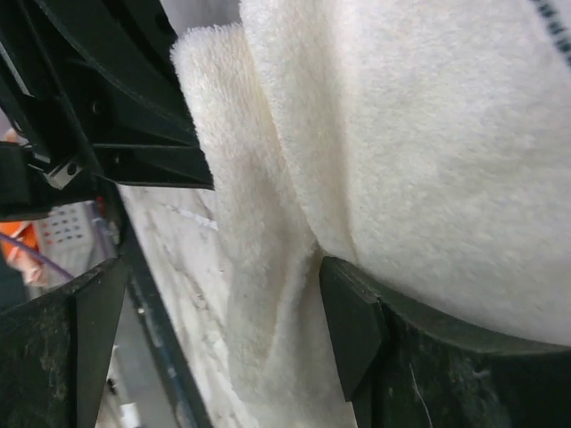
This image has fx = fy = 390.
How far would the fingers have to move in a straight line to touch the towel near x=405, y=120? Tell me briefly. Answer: The towel near x=405, y=120 is located 8 cm from the end effector's fingertips.
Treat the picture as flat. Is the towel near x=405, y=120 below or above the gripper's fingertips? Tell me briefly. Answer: In the picture, the towel near x=405, y=120 is above the gripper's fingertips.
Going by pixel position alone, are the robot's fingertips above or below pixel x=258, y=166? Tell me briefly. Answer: The robot's fingertips appear below pixel x=258, y=166 in the picture.
